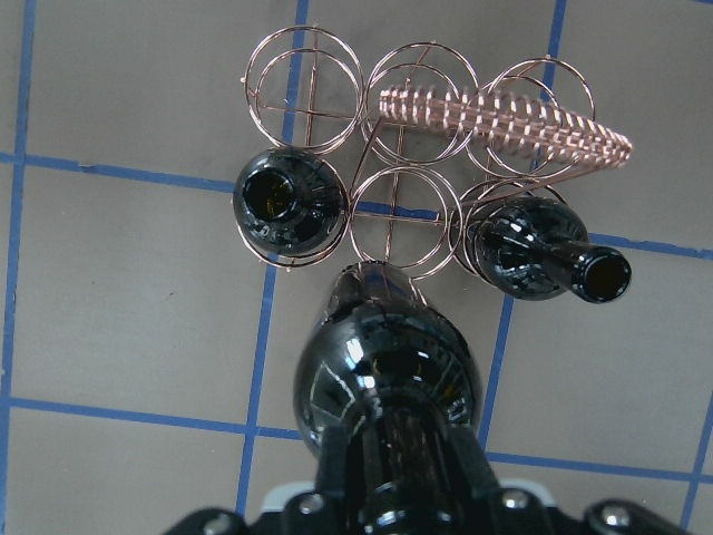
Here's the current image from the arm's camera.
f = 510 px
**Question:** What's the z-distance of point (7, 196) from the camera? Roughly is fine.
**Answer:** 19 inches

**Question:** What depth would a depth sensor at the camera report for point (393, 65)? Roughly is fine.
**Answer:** 19 inches

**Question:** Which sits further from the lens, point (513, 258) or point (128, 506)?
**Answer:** point (128, 506)

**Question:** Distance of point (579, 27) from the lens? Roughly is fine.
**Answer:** 19 inches

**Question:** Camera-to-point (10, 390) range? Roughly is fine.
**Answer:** 20 inches

